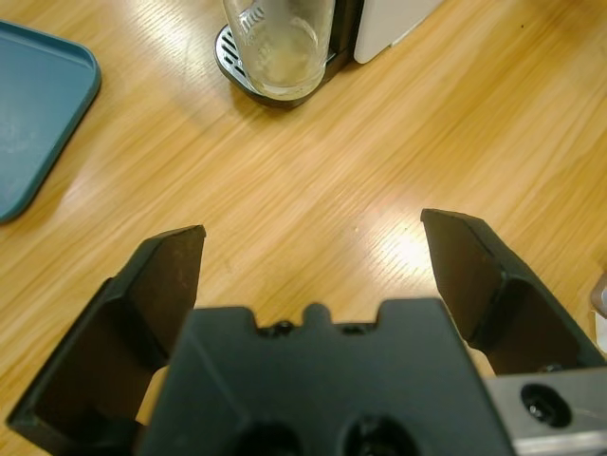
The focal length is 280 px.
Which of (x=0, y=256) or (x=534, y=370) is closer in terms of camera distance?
(x=534, y=370)

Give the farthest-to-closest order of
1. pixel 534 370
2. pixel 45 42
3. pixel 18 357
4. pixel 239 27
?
1. pixel 45 42
2. pixel 18 357
3. pixel 239 27
4. pixel 534 370

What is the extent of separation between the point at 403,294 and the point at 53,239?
27.5cm

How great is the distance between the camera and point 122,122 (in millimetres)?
236

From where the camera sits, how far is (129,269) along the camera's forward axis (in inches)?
3.15

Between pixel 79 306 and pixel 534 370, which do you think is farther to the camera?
pixel 79 306

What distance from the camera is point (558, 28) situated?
0.276m

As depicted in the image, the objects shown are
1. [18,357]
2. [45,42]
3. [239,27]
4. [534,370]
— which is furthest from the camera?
[45,42]

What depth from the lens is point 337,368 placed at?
1.86 inches

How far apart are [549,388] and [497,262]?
0.116 feet

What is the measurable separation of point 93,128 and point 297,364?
284mm

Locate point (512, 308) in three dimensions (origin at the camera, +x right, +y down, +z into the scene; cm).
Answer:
(5.4, 1.6, 7.5)

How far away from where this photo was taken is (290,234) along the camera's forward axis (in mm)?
225

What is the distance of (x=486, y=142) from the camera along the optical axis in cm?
24.8

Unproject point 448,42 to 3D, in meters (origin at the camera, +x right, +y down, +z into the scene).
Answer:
(0.132, -0.194, 0.265)

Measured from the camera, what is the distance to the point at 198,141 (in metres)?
0.236

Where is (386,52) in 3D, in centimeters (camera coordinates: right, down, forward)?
(7.1, -17.9, 26.0)

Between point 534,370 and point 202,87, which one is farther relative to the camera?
point 202,87

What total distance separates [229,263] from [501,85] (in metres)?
0.293

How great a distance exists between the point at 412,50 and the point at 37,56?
13.44 inches

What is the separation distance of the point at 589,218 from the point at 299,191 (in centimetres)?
25.2

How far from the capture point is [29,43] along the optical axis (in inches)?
9.52

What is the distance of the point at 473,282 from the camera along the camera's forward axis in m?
0.085
